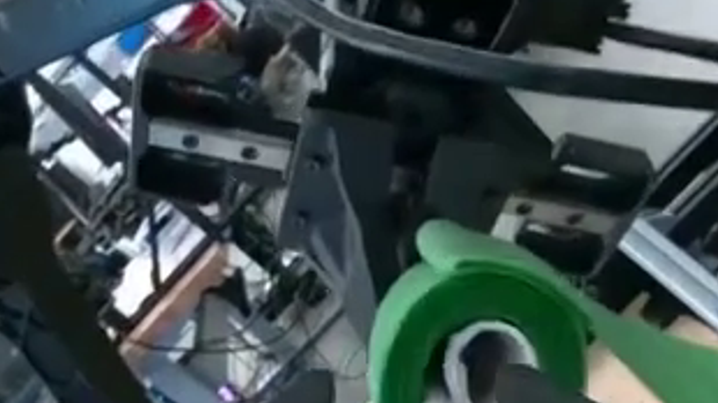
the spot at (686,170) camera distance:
55.6 centimeters
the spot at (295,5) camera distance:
26.5 centimeters
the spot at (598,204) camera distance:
26.9 centimeters
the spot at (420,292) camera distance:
11.6 centimeters
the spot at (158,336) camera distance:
201.9 centimeters
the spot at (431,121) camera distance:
25.6 centimeters
